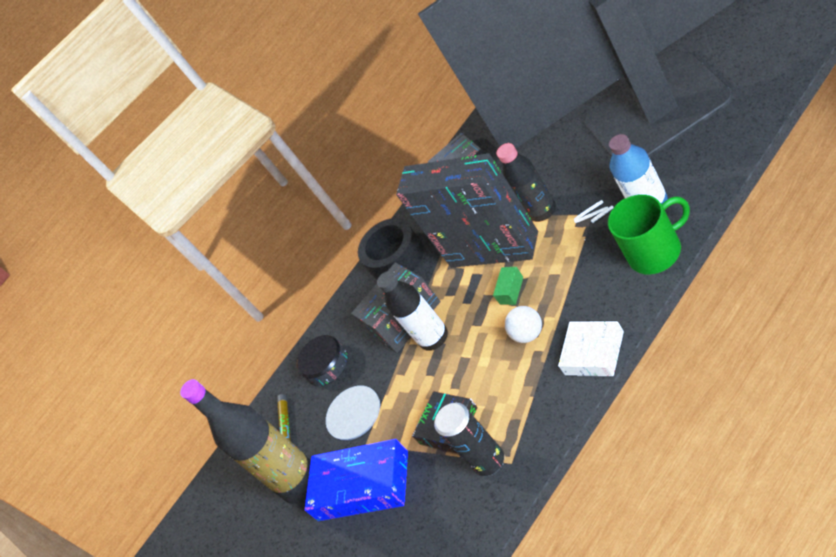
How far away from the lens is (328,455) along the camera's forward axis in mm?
1782

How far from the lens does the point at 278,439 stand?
5.687ft

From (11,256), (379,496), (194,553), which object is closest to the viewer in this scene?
(379,496)

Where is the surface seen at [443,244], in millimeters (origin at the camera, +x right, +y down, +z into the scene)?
(43, -57, 1897)

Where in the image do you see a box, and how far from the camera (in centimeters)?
(591, 348), 168.5 centimeters

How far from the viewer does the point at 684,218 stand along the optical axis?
5.717 ft

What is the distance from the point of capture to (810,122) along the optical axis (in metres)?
2.860

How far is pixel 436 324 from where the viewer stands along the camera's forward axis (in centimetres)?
183.9

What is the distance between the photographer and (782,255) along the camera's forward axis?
2.669 m

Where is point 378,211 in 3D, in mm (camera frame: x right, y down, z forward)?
(-119, -202, 3418)

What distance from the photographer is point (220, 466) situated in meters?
1.933

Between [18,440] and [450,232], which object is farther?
[18,440]

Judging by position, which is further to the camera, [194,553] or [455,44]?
[194,553]

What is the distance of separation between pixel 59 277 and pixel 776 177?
2451mm

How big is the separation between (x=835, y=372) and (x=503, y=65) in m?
1.140

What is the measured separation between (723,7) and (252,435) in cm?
101.2

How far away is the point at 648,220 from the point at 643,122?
235mm

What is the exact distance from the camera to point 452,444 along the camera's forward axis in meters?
1.603
